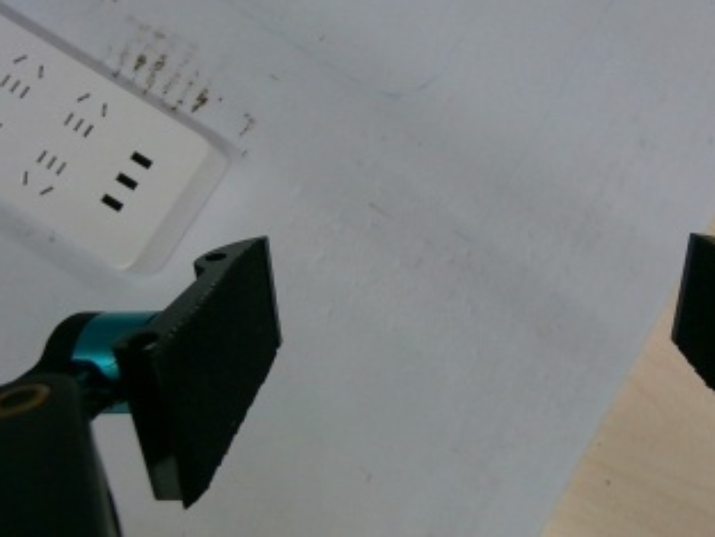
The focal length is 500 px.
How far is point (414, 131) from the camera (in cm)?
30.9
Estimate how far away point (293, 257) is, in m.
0.299
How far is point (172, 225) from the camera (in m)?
0.280
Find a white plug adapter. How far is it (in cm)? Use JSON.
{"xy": [55, 140], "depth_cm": 27.1}
